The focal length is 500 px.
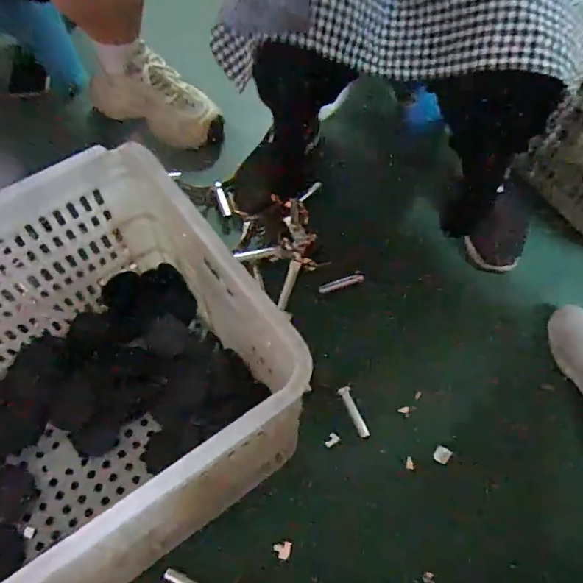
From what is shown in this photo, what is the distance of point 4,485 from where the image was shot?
664 mm

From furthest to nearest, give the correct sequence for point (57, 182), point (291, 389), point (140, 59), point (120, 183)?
point (140, 59) > point (120, 183) > point (57, 182) > point (291, 389)

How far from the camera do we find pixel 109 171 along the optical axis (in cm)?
59.6

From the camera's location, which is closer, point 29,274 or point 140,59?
point 29,274

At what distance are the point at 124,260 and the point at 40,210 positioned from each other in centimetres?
17.0

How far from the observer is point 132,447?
668 millimetres

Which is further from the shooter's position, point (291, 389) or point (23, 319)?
point (23, 319)

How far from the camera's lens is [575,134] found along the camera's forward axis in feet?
2.61

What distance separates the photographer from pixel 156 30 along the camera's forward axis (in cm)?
91.7

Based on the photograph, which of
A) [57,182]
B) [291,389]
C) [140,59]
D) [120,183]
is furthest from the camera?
[140,59]

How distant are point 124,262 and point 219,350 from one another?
7.43 inches

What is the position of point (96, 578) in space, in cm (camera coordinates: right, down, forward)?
(-22.8, 33.5, 58.0)

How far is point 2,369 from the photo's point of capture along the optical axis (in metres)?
0.73

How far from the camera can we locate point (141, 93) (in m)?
1.01

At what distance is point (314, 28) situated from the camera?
47.1cm

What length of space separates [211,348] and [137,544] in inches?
10.47

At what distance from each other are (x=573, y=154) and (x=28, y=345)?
0.90 metres

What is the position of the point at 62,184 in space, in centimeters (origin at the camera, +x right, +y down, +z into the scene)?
(-25.8, -12.1, 55.9)

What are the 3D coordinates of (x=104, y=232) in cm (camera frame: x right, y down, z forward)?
(-24.6, -7.7, 65.2)

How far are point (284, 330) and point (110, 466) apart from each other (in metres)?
0.37

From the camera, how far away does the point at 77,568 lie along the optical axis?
562 mm

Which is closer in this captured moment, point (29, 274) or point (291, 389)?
point (291, 389)

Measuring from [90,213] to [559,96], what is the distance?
72.3cm
